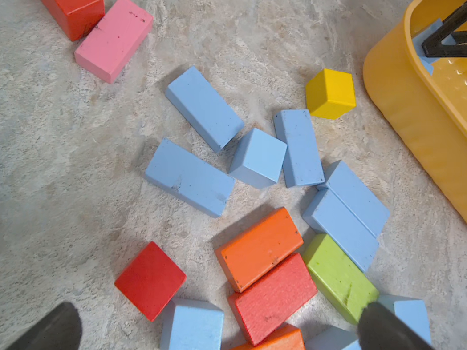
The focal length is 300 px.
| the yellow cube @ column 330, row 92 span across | 1.5 inches |
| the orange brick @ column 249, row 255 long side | 2.3 inches |
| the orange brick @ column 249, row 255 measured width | 1.1 inches |
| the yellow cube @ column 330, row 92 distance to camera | 9.6 inches |
